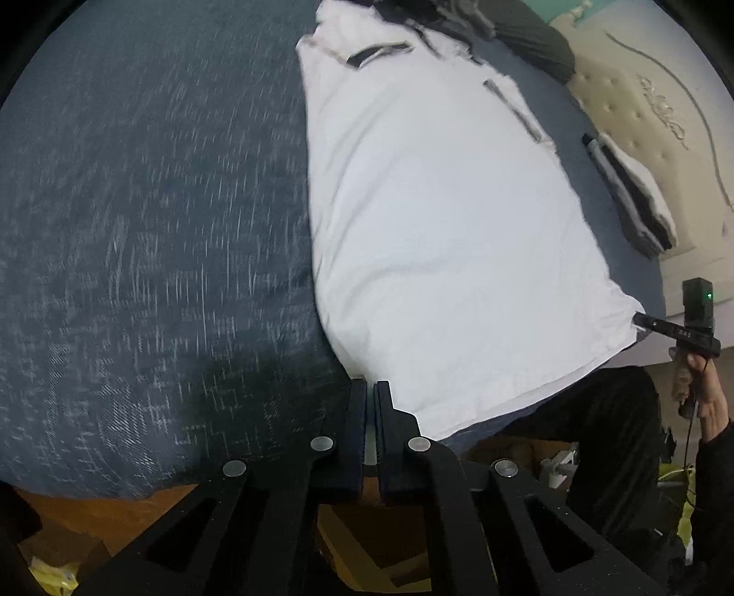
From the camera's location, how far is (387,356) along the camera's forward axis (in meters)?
0.163

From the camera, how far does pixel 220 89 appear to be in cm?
16.1

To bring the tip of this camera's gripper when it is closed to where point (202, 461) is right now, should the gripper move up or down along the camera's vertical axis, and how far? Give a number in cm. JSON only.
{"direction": "down", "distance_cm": 4.0}

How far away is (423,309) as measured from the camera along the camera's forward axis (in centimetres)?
18.4

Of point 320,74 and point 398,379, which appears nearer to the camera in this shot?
point 398,379

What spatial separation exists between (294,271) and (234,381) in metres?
0.070

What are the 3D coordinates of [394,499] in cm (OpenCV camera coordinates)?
(0.7, 4.8, 6.1)

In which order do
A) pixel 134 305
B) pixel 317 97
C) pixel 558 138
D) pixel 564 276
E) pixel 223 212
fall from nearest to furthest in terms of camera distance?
1. pixel 134 305
2. pixel 223 212
3. pixel 317 97
4. pixel 564 276
5. pixel 558 138

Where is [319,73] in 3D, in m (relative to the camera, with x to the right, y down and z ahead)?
(-0.048, -0.242, 0.208)

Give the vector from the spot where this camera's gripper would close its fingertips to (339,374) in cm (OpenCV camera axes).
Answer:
(-1.5, 0.0, 2.4)

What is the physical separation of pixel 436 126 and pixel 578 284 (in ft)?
0.874

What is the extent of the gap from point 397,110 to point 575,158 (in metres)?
0.581

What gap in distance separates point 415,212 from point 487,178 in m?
0.130

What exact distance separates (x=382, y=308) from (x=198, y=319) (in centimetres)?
10.6

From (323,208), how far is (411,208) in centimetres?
7.0

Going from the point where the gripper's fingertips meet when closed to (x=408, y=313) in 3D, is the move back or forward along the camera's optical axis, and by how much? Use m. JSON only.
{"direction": "forward", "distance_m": 0.047}

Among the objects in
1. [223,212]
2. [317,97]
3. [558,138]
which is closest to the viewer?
[223,212]

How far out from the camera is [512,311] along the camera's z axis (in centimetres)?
22.4

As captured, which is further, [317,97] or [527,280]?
[527,280]

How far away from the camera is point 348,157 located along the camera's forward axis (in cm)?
19.2

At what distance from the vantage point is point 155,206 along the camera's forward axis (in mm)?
129

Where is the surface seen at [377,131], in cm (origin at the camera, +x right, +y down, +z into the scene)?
(0.9, -15.9, 21.3)

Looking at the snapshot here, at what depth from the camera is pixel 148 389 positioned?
108mm

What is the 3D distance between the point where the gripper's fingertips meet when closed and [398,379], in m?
0.037

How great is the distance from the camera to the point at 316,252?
165 millimetres

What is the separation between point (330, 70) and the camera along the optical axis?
0.706ft

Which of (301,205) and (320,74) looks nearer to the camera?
(301,205)
